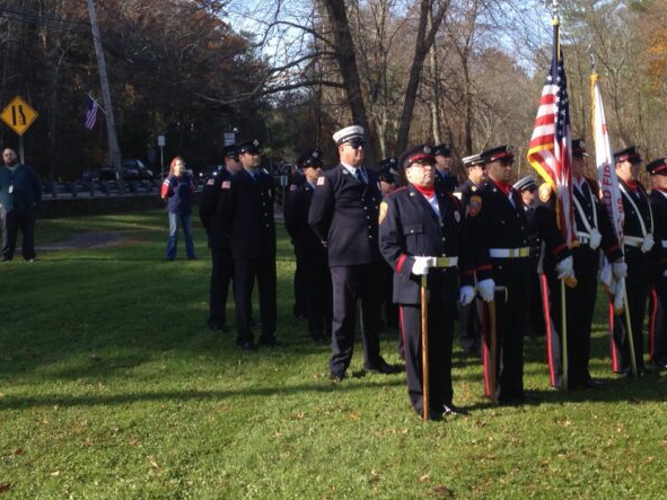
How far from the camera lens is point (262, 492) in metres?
5.65

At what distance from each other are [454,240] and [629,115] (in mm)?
54600

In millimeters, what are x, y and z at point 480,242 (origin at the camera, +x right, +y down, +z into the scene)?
(1214, -66, 7523)

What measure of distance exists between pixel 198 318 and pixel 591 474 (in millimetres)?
6557

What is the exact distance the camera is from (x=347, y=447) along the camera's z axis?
21.2ft

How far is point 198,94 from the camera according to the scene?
2176 cm

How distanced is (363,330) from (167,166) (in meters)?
54.1

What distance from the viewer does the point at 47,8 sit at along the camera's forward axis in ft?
164

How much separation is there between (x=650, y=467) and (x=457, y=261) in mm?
2180

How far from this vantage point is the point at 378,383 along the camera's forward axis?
8261 mm

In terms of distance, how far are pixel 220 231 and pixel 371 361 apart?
8.23 ft

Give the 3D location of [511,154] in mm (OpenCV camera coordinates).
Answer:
(1613, -868, 8213)

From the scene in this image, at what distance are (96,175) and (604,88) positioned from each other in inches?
1223

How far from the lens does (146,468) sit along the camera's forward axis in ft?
19.9

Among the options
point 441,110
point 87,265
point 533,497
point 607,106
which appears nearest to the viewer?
point 533,497

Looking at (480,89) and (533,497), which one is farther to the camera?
(480,89)

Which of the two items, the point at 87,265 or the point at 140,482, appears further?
the point at 87,265

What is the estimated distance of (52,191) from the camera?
32.2m

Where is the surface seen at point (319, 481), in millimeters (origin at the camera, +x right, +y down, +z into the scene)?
(-85, 1471, 5822)

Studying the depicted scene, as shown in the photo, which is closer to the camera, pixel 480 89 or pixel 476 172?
pixel 476 172

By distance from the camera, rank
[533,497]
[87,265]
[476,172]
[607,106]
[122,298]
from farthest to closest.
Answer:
[607,106] > [87,265] > [122,298] > [476,172] > [533,497]

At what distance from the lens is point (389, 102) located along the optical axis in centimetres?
3037

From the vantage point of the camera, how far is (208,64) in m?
21.7
